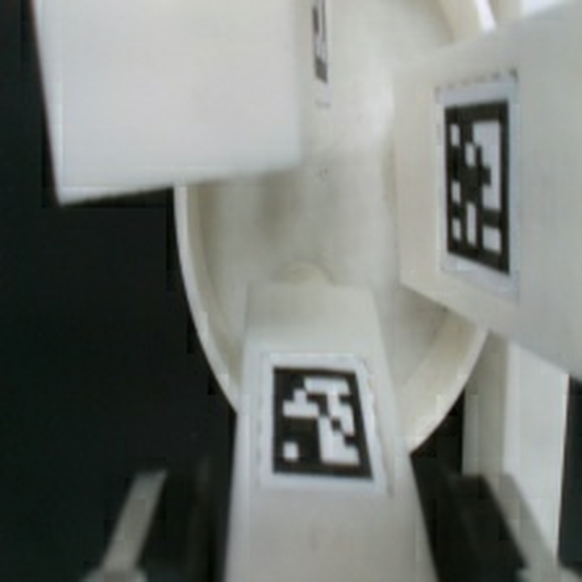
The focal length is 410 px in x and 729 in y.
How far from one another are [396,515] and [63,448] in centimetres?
14.0

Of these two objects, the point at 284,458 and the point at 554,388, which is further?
the point at 554,388

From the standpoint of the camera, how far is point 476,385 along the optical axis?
14.9cm

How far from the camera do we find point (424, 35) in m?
0.133

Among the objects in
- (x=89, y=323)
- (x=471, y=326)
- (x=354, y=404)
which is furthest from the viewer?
(x=89, y=323)

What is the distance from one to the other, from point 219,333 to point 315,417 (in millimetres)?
58

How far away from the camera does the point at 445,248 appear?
0.339 ft

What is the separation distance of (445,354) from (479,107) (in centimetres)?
6.2

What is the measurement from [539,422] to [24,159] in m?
0.180

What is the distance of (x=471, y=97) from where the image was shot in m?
0.088

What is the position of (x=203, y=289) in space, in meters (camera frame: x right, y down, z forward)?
(-0.029, 0.001, 0.129)

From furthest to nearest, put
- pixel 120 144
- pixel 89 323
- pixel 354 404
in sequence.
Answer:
pixel 89 323 → pixel 354 404 → pixel 120 144

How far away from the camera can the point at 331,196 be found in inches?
5.60

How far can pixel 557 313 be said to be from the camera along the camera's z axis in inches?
2.86

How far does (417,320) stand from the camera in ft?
0.475

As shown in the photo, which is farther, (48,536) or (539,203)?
(48,536)

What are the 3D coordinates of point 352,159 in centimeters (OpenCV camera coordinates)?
(1.9, -2.4, 14.0)

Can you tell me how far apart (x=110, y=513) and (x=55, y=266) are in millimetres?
58

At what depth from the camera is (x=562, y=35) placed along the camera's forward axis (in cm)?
6.5

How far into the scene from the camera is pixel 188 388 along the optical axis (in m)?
0.158

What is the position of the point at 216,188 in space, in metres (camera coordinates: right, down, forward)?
(-0.026, -0.019, 0.138)

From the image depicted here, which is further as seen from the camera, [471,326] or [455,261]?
[471,326]

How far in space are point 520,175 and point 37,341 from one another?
15.9 centimetres
